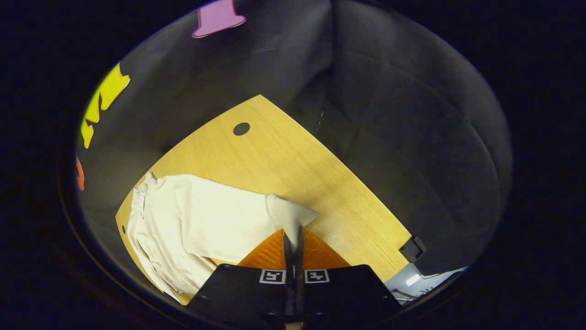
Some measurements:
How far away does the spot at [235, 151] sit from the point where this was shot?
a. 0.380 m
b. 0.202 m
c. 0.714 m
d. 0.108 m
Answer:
a. 0.380 m
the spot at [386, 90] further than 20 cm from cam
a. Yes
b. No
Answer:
a. Yes
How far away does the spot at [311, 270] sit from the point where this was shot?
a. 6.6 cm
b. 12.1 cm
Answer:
a. 6.6 cm
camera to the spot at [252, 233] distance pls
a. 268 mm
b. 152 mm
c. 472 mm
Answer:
a. 268 mm
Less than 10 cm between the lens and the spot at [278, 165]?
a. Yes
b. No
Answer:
b. No
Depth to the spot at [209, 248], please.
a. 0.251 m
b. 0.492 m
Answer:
a. 0.251 m
